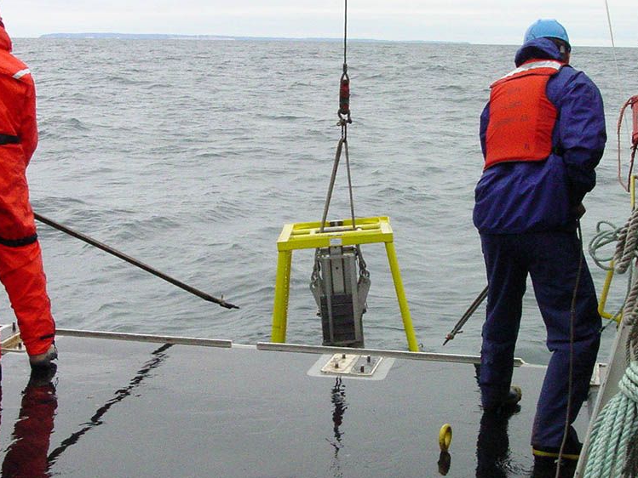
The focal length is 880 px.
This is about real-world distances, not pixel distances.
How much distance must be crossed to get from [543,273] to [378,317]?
19.0 ft

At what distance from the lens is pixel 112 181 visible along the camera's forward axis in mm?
16326

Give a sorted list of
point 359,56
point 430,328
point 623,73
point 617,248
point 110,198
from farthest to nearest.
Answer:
point 359,56 > point 623,73 > point 110,198 > point 430,328 > point 617,248

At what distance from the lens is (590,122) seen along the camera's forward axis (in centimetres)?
319

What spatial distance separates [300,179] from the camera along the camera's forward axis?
1648 centimetres

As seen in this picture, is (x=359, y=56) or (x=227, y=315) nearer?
(x=227, y=315)

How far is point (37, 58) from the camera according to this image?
53.4m

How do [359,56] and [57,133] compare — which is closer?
[57,133]

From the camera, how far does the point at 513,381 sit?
13.8 ft

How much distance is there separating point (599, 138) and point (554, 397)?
3.28 ft

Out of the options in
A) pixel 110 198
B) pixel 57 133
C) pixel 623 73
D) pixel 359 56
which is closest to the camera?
pixel 110 198

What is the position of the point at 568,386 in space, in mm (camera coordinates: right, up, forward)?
(952, -564, 3308)

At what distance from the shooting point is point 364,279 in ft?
17.2

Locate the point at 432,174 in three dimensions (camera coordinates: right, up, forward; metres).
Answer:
(2.20, 1.25, 17.01)

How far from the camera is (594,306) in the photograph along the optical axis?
10.9ft

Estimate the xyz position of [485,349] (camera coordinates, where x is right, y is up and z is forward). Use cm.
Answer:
(71, -47, 371)

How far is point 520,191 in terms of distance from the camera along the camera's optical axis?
3286 mm

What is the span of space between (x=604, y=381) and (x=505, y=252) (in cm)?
65

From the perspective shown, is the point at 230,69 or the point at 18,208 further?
the point at 230,69

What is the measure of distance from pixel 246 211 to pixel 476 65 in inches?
1539

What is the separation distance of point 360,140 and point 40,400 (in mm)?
17274

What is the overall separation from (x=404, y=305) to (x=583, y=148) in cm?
237

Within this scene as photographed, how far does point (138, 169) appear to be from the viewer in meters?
17.7
